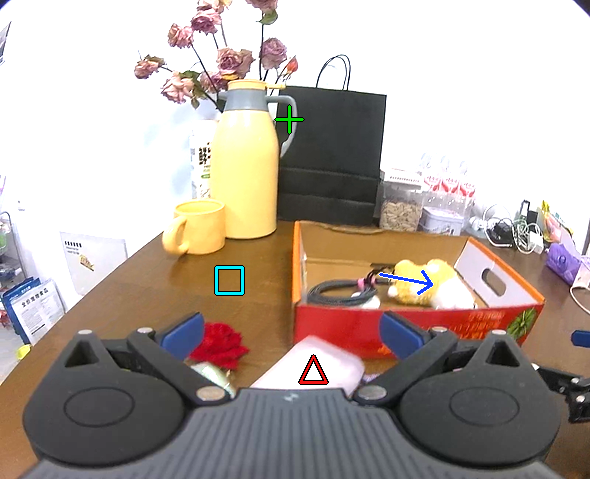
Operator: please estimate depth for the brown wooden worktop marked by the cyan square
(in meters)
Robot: 0.396m.
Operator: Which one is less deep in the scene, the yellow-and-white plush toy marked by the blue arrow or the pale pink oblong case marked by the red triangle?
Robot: The pale pink oblong case.
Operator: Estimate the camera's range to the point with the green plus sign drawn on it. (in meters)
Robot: 0.591m.
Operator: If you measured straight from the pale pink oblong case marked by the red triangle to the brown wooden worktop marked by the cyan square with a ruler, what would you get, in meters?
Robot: 0.228m.
